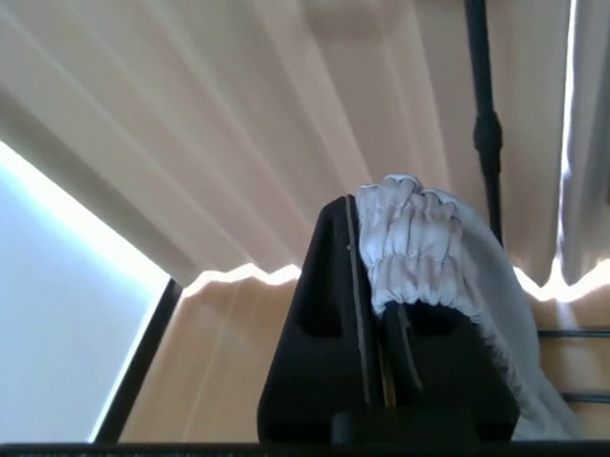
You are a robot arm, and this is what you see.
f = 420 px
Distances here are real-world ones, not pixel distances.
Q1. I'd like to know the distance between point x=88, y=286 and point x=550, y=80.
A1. The distance is about 1410 millimeters.

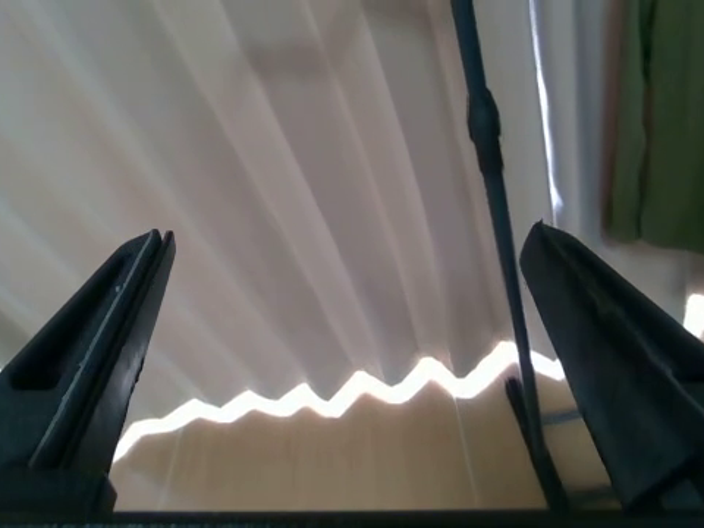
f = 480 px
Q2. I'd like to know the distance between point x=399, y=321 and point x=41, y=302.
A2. The distance is about 842 millimeters.

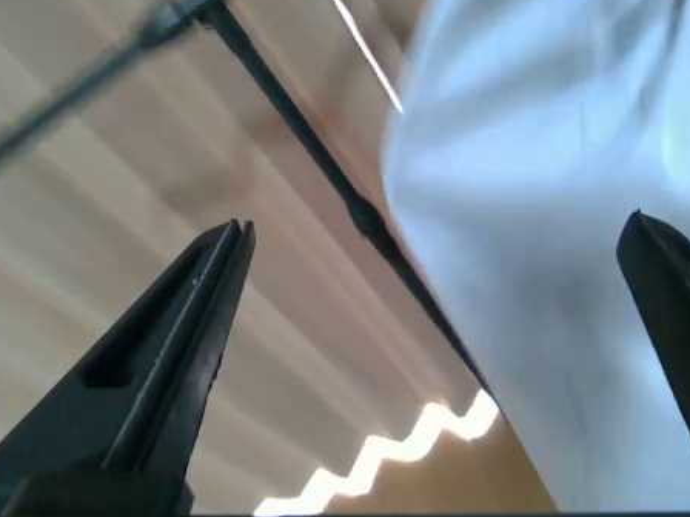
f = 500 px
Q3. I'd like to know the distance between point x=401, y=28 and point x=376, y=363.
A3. The distance is about 753 millimeters.

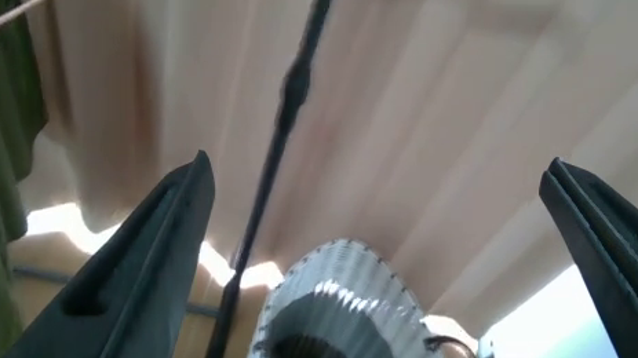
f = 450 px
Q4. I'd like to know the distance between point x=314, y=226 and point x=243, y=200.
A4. The distance is about 180 millimeters.

